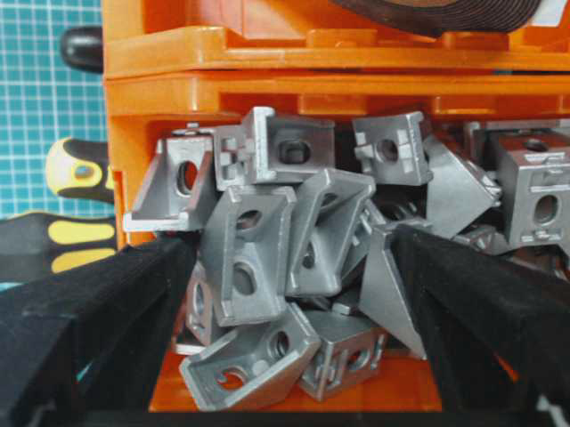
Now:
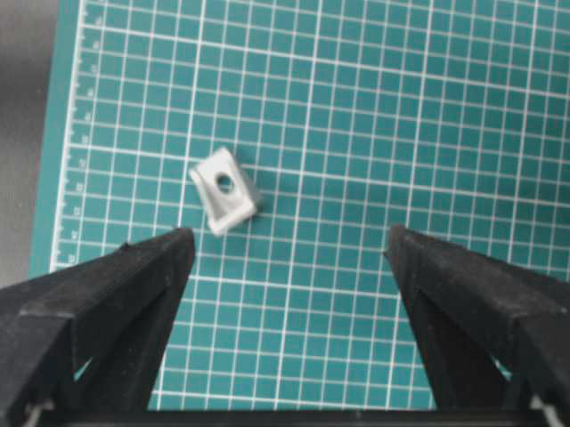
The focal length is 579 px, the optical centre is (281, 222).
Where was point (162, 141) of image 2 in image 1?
out of view
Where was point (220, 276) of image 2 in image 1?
out of view
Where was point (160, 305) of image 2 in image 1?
on the gripper
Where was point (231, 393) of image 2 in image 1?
out of view
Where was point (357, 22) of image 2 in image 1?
out of view
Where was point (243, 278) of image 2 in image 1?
out of view
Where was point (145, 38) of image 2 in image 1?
out of view
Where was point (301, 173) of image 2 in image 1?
out of view
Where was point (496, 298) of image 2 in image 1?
on the gripper
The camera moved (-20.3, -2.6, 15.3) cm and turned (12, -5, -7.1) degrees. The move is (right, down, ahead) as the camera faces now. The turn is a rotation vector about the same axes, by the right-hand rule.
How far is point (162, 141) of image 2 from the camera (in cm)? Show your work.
In image 1: out of view, so can't triangulate
Depth ≈ 23.2 cm
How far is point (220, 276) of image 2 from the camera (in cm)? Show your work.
In image 1: out of view, so can't triangulate
Depth ≈ 23.7 cm
